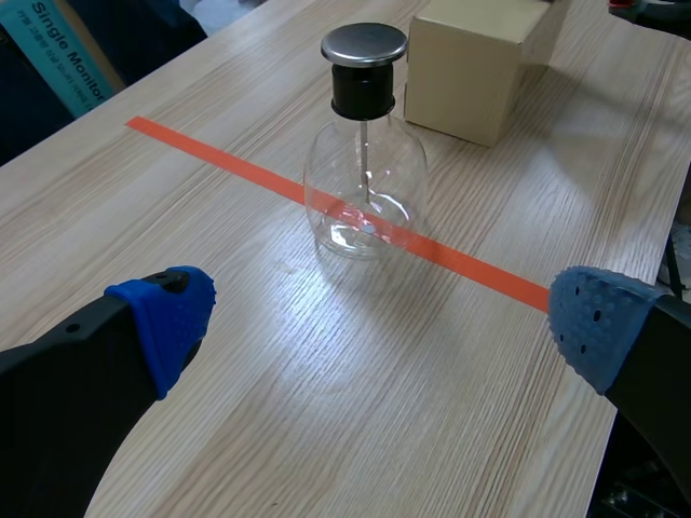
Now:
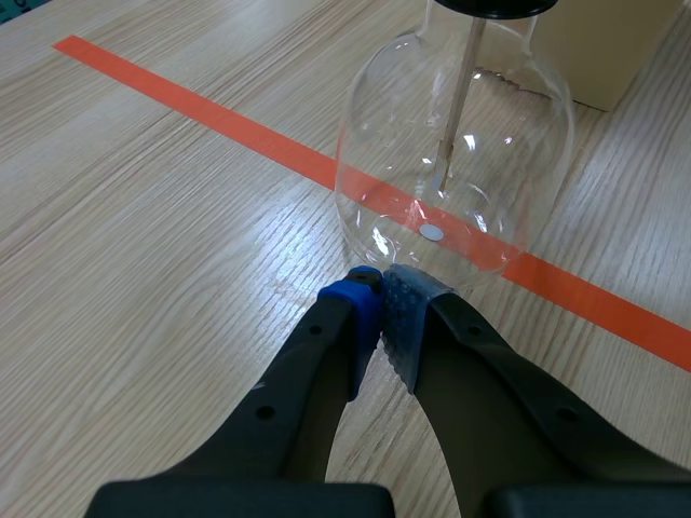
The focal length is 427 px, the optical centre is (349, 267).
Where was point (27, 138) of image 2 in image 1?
[117, 185]
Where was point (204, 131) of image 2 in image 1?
[228, 175]
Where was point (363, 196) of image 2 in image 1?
[325, 210]
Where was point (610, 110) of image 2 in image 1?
[492, 146]
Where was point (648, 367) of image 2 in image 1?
[488, 296]
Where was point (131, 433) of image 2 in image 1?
hidden
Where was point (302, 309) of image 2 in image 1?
[289, 275]
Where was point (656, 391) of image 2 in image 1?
[491, 308]
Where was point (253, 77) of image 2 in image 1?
[258, 138]
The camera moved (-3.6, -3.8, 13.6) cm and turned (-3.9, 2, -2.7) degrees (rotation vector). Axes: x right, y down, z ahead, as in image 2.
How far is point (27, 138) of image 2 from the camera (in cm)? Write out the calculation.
Match in image 1: (117, 185)
Lens distortion: small
Without the rotation = (117, 185) rotated by (3.9, -2, 2.7) degrees = (98, 141)
Shift in x = 98 - 27 = 71 px
Pixels from centre = 98 - 349 = -251 px
Depth = (focal length * move right - pixels from centre * move ahead) / shift = (427 * (-3.6) - (-251) * 13.6) / 71 = (-1537.2 - (-3413.6)) / 71 = 1876.4 / 71 = 26.4 cm
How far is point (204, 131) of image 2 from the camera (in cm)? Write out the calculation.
Match in image 1: (228, 175)
Lens distortion: small
Without the rotation = (228, 175) rotated by (3.9, -2, 2.7) degrees = (215, 137)
Shift in x = 215 - 204 = 11 px
Pixels from centre = 215 - 349 = -134 px
Depth = (focal length * move right - pixels from centre * move ahead) / shift = (427 * (-3.6) - (-134) * 13.6) / 11 = (-1537.2 - (-1822.4)) / 11 = 285.2 / 11 = 25.9 cm
